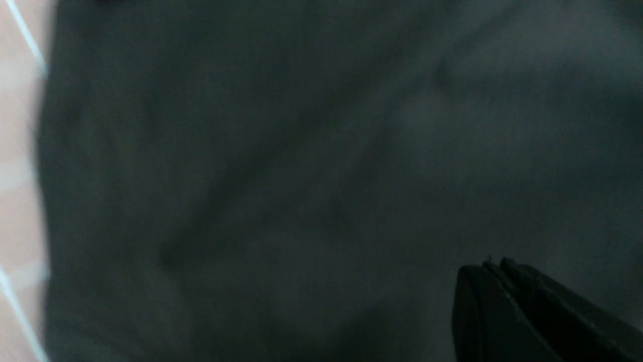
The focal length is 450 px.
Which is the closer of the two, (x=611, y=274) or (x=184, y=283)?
(x=184, y=283)

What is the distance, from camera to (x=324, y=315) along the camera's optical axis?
0.613 ft

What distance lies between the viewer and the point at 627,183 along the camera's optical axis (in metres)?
0.22

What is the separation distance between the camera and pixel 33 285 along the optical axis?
0.17m

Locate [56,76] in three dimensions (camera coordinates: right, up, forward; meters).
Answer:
(-0.106, 0.043, 0.180)

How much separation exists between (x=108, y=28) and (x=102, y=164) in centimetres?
5.6

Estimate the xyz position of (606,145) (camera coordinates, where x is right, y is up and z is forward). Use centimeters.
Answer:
(13.5, 2.0, 21.7)

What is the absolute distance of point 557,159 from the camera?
8.32 inches

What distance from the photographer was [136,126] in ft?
0.60

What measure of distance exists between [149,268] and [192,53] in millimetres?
89

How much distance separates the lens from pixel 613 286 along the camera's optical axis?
0.687 feet

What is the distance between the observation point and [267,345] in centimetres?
18.1

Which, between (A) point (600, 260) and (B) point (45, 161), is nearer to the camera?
(B) point (45, 161)

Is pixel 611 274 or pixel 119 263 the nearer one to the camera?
pixel 119 263

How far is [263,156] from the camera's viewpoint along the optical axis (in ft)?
0.62

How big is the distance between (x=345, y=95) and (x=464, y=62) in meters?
0.06

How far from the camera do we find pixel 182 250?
180mm

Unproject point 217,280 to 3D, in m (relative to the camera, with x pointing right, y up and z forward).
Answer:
(-0.042, -0.037, 0.181)

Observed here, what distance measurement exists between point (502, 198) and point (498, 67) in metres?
0.06

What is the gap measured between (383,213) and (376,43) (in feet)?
0.25

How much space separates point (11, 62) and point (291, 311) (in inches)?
5.82
